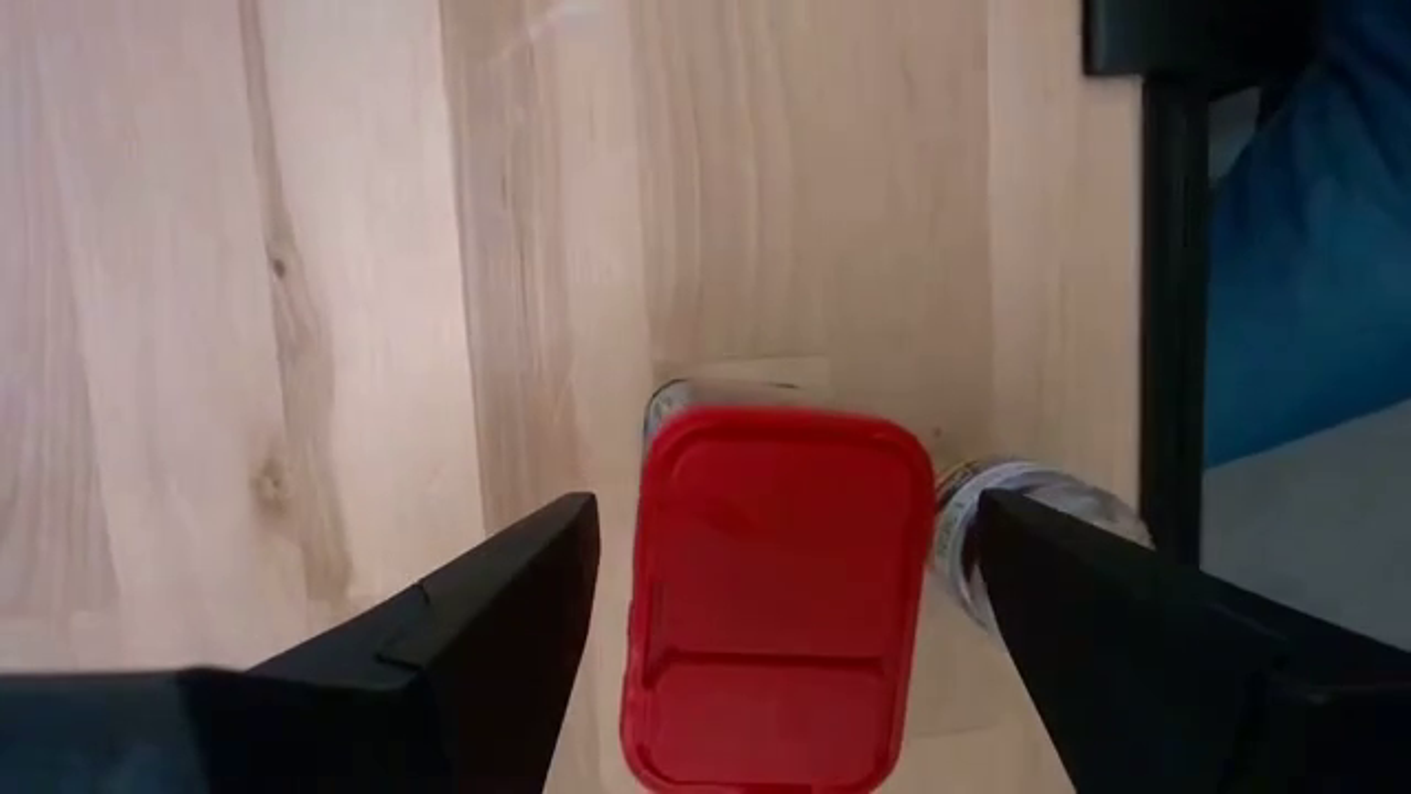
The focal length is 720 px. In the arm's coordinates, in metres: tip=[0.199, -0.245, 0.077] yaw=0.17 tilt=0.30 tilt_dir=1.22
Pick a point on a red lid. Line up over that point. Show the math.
Red lid: at (785, 508)
Where the gripper would land: (775, 526)
Offset right in the image: about 0.001 m
Offset up in the image: about 0.003 m
Image right, in the arm's axes = (cos(yaw), sin(yaw)) = (cos(0.17), sin(0.17)) = (0.986, 0.169)
Image up, in the arm's axes = (-sin(yaw), cos(yaw)) = (-0.169, 0.986)
Move = offset right * image right + offset up * image up = 0.001 * (0.986, 0.169) + 0.003 * (-0.169, 0.986) = (0.000, 0.003) m
Goal = tip + move = (0.199, -0.245) + (0.000, 0.003) = (0.199, -0.242) m
Length of the move = sqrt(0.000^2 + 0.003^2) = 0.003 m
Lined up before the move (within 0.02 m)? 0.003 < 0.02, so yes
